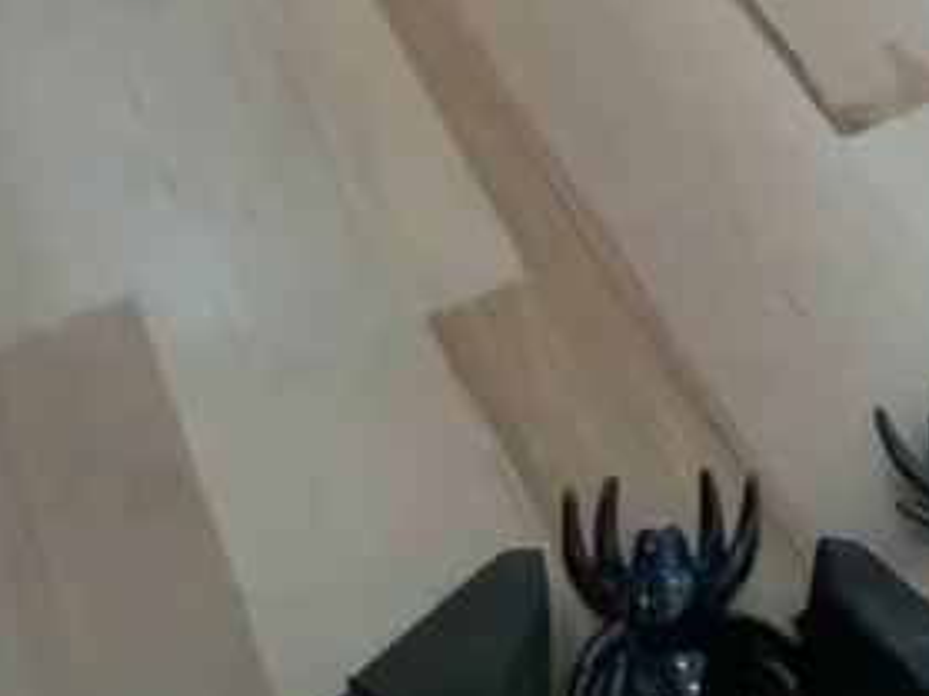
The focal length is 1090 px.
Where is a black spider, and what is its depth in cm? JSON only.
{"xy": [680, 657], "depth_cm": 10.1}
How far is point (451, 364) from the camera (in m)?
0.119
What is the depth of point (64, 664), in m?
0.106
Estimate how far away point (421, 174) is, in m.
0.130
